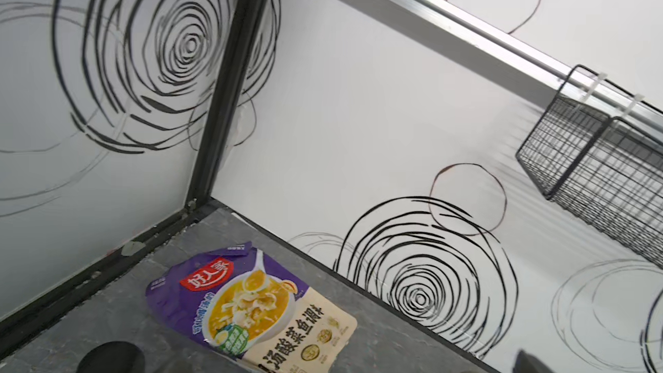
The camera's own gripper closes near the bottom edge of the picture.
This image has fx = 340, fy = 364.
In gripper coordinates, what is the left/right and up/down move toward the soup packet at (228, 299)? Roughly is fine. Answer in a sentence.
The alignment correction needed for the soup packet at (228, 299) in the tool frame is 16 cm to the left and 24 cm down.
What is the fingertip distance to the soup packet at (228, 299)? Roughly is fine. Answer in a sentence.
From the end effector fingertips to the soup packet at (228, 299) it is 39 cm.
